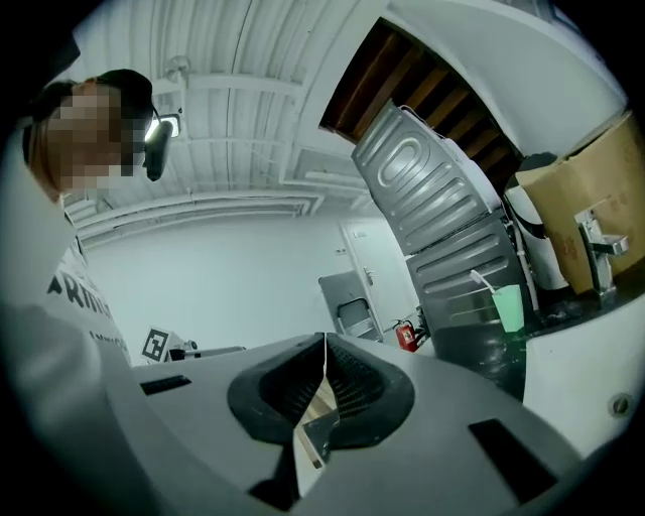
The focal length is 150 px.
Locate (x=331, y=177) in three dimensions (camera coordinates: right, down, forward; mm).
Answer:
(86, -1148, 2002)

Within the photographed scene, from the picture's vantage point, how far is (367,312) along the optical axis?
79.70 inches

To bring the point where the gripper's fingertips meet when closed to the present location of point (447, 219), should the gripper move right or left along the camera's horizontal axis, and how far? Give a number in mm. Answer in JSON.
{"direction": "right", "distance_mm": 550}

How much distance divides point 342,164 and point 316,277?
174.1cm

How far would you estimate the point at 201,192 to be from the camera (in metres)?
1.435

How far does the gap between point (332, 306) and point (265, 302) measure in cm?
83.1

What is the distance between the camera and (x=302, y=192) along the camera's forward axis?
6.722 ft

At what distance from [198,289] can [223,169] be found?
152.3 cm

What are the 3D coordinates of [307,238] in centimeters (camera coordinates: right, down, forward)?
(-27.2, -32.7, 239.2)

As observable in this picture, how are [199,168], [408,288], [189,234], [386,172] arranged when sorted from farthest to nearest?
[408,288]
[189,234]
[199,168]
[386,172]

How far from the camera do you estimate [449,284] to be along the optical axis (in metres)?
0.583

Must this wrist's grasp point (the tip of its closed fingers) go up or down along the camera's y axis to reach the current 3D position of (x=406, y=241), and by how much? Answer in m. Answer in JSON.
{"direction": "up", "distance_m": 0.147}

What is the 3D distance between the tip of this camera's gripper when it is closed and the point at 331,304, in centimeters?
185.0

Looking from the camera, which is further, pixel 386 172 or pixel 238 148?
pixel 238 148

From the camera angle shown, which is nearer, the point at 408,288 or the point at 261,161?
the point at 261,161

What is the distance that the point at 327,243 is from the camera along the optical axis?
8.219 ft

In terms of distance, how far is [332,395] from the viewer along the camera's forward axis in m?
1.164

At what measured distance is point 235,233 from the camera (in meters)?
1.937

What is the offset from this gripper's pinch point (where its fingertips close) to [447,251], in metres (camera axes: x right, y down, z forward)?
(0.561, -0.087, 0.470)

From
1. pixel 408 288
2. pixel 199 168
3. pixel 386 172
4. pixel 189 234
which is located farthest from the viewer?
pixel 408 288

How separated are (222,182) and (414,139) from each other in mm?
2233

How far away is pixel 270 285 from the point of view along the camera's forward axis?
6.142 feet

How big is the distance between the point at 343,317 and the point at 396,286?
147.8cm

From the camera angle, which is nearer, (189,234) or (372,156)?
(372,156)

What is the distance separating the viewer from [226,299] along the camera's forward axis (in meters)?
1.587

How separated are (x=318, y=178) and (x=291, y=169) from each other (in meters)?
0.436

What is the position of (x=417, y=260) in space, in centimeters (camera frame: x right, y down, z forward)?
(47.9, 0.9, 71.6)
